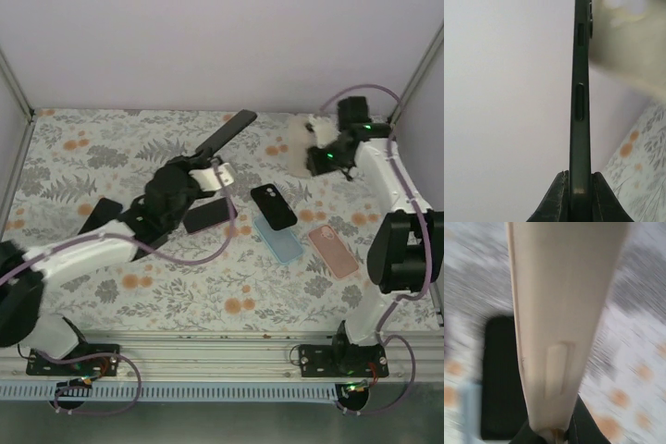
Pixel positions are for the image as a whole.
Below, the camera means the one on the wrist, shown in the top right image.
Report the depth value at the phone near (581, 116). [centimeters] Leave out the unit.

8.2

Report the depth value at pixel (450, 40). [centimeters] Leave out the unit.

39.0

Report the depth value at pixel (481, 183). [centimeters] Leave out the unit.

46.0

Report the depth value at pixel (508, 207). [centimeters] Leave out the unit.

48.4

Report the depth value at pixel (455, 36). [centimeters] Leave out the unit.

39.0

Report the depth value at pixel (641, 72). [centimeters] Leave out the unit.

16.3

